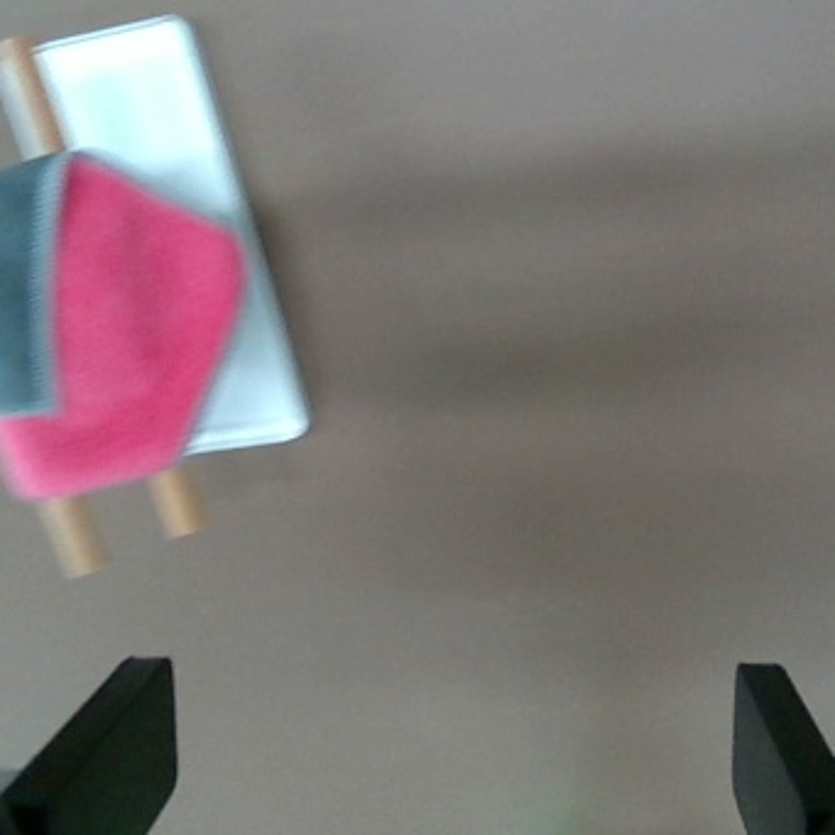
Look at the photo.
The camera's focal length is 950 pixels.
Is it more than 20cm in a straight line from the gripper's fingertips to the narrow white tray located at 128,84?

yes

how far and which way, in camera directions (left/right, up/down, forward/back), is the pink cloth located at 150,275 from the narrow white tray located at 128,84?

3.4cm to the right / 10.3cm down / 5.6cm back

